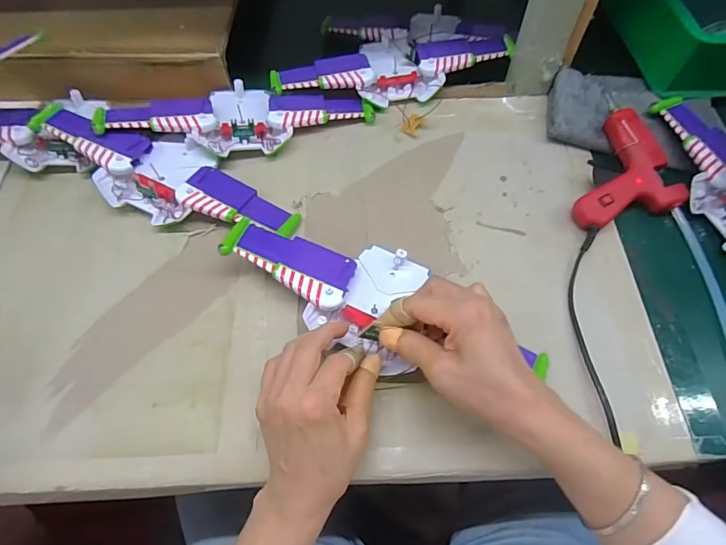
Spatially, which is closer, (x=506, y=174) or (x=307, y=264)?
(x=307, y=264)

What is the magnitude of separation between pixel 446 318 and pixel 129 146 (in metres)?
0.38

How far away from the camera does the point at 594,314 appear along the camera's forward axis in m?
0.40

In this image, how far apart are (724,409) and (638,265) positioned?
0.14 meters

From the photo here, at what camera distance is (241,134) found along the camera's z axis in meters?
0.48

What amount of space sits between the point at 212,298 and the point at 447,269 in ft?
0.74

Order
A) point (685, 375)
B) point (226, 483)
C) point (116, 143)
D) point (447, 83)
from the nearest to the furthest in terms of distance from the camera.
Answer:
point (226, 483) < point (685, 375) < point (116, 143) < point (447, 83)

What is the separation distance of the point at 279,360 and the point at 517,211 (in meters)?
0.29

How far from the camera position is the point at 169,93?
52.7 centimetres

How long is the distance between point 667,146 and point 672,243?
0.12 m

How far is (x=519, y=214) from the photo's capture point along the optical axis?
0.45 meters

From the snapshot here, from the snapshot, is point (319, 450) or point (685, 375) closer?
point (319, 450)

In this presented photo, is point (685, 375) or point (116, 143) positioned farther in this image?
point (116, 143)

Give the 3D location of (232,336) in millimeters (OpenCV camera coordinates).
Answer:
(-116, 57, 390)

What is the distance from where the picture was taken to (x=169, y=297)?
410 mm

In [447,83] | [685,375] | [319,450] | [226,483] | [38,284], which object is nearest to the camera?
[319,450]

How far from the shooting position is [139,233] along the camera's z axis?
0.44 metres

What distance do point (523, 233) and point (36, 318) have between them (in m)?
0.47

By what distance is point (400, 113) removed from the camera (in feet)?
1.69

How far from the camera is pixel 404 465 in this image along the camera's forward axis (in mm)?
343

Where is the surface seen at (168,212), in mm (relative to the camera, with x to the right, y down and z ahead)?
(-199, -61, 447)

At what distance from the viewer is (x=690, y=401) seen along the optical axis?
36.3 centimetres

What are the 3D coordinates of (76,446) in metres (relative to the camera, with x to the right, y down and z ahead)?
(-0.229, 0.139, 0.350)
